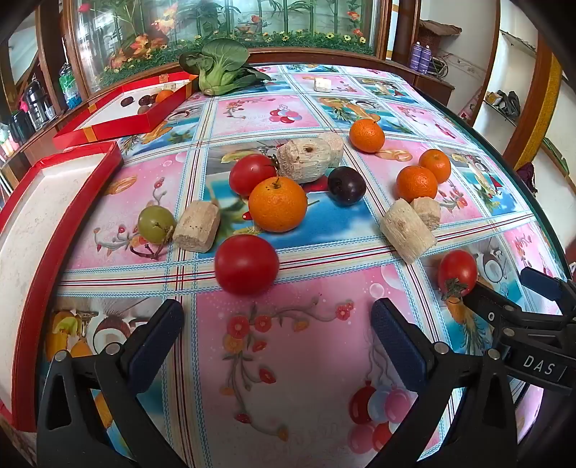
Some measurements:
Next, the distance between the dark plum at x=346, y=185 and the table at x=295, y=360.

roughly 0.112 metres

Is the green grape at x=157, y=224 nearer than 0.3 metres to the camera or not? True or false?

true

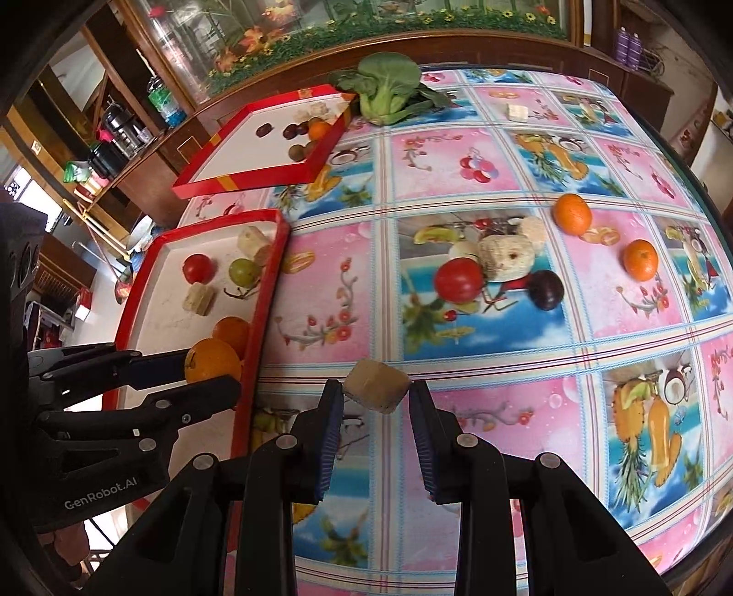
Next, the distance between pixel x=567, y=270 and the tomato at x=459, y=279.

roughly 0.100 metres

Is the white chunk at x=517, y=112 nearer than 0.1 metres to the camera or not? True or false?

false

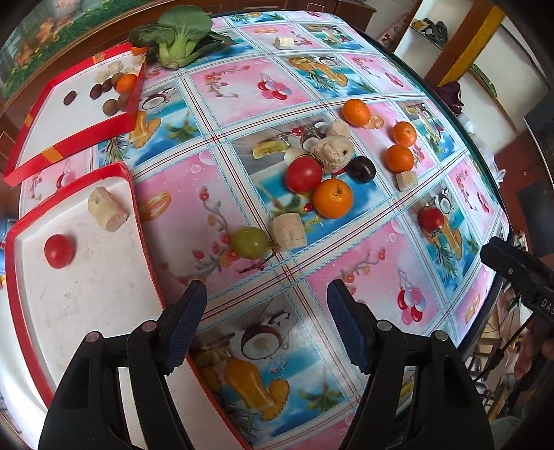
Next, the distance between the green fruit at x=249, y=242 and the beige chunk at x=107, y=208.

roughly 0.124 metres

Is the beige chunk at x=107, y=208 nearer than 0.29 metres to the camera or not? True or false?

true

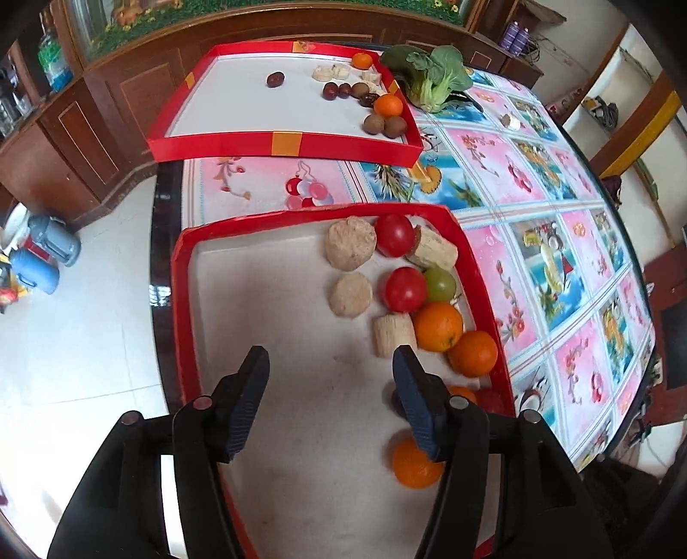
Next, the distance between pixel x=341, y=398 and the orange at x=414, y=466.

roughly 0.065 metres

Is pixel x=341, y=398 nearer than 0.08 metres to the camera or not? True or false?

false

